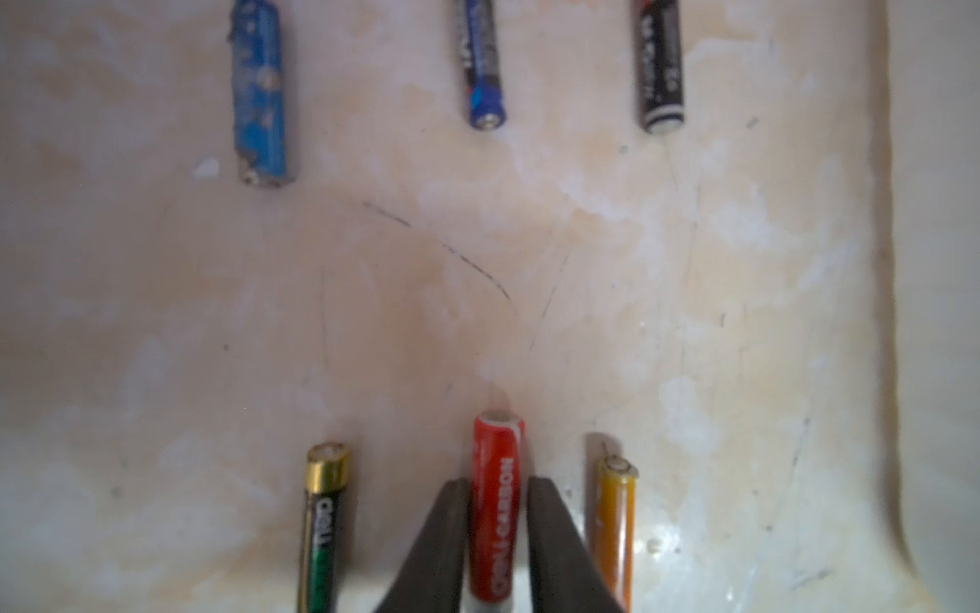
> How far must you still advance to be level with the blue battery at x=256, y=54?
It's 3.8cm.
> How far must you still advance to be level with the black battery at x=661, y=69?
It's 4.9cm.
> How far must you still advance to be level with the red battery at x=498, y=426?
It's 0.6cm.
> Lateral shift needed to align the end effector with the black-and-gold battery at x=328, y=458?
Close to 4.4cm left.
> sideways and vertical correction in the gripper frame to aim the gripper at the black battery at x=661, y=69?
Move 4.6cm right and 9.9cm up.
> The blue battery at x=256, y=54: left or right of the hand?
That's left.
